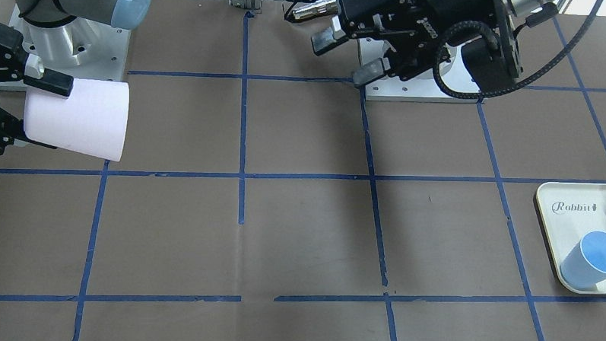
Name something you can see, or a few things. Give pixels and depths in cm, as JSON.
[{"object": "cream plastic tray", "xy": [569, 212], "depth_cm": 95.9}]
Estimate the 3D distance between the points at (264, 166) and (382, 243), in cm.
25.8
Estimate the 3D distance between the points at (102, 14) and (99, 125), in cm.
54.0
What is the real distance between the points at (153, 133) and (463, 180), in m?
0.588
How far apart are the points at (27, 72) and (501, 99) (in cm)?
93.1
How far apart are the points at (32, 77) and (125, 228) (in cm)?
48.0
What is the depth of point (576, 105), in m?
1.093
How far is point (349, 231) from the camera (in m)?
0.925
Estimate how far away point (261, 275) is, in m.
0.871
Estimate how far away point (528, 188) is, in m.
0.984
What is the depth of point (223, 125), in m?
1.027
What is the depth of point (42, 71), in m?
0.455
